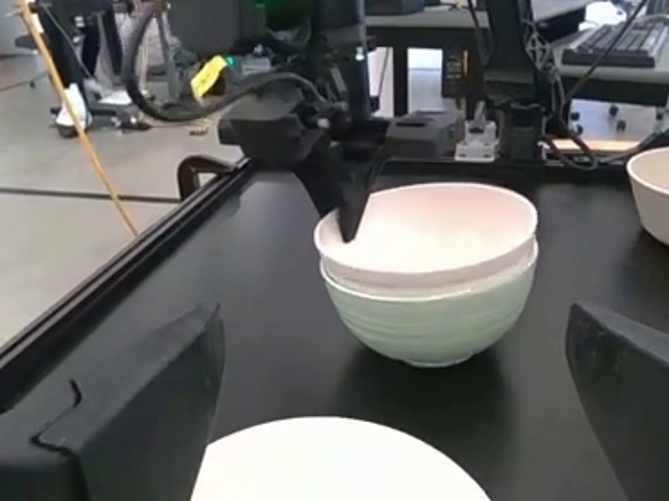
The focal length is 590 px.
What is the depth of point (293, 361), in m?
0.432
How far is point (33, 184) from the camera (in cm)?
334.8
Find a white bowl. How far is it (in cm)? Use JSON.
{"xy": [431, 227], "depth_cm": 46.8}
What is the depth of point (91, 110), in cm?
440.7
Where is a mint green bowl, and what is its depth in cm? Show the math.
Location: (430, 316)
Edge pixels: (341, 320), (523, 306)
Size in the image = √((523 - 341)² + (320 - 306)²) = 183 px
Physical size ≈ 11.9 cm
Distance from the camera = focal length · physical size / size in the image = 590 · 11.9 / 183 = 38.4 cm
